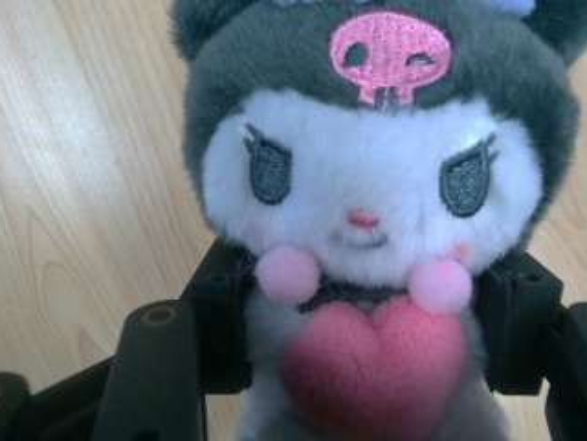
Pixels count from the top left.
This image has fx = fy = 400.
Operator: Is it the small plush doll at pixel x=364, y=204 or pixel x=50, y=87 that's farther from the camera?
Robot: Pixel x=50, y=87 sits farther back.
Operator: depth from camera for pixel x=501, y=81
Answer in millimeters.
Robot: Roughly 63 millimeters.
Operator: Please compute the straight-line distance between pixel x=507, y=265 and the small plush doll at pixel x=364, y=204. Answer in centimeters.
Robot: Somewhere around 3.3 centimeters.
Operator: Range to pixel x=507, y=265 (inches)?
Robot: The camera is 3.0 inches from pixel x=507, y=265.
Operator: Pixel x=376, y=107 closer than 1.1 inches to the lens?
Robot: No.
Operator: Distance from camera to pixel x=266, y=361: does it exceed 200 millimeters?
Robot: No.
